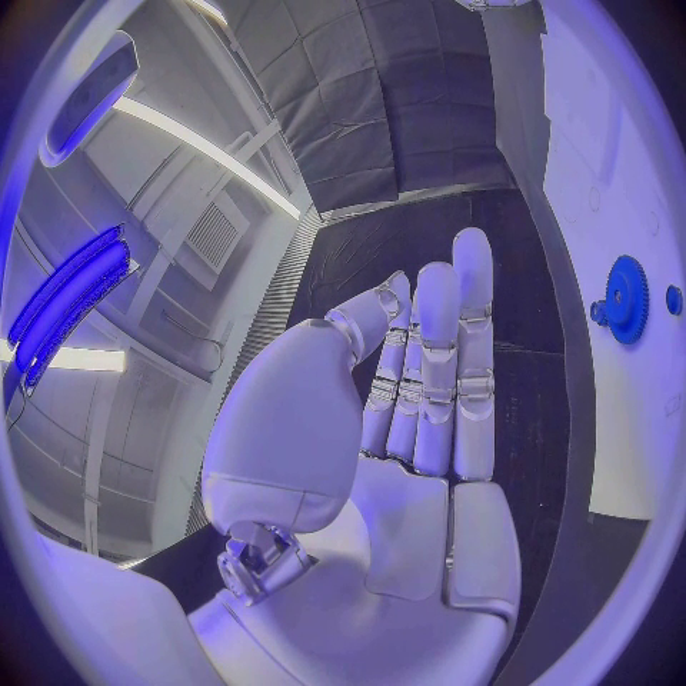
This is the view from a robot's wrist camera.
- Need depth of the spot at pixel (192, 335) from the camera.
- 1.59m
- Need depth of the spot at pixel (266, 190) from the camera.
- 1.40m
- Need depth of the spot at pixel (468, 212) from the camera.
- 0.90m
